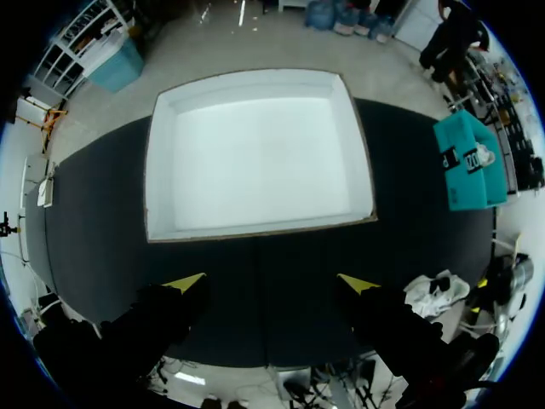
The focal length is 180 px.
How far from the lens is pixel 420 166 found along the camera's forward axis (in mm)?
361

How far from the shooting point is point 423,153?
1.189 ft

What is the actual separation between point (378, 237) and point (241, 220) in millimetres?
302

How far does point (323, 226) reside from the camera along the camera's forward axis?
9.77 inches

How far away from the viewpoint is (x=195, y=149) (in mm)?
350

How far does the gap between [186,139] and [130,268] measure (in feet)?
1.171

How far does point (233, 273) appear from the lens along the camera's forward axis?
1.129ft

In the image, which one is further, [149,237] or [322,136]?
[322,136]

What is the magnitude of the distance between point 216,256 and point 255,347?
24.8 centimetres

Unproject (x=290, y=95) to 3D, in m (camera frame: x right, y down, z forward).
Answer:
(0.040, -0.258, 0.348)

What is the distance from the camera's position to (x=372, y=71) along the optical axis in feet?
1.264

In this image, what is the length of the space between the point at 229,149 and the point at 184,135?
121 mm

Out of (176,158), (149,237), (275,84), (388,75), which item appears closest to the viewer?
(149,237)

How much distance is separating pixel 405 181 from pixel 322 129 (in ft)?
0.811

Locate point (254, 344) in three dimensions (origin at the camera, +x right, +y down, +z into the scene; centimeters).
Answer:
(-4.5, 32.3, 33.9)

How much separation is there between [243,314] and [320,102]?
512mm

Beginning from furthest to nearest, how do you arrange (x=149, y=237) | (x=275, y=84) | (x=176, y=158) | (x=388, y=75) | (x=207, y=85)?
(x=388, y=75), (x=176, y=158), (x=275, y=84), (x=207, y=85), (x=149, y=237)

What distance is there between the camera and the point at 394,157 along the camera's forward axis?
1.180 feet

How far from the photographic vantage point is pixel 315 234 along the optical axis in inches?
13.76

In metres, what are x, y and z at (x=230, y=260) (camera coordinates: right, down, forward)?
(-0.086, 0.103, 0.345)

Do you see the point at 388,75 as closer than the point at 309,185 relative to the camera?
No

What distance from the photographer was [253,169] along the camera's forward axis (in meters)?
0.351

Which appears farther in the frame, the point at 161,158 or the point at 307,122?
the point at 307,122
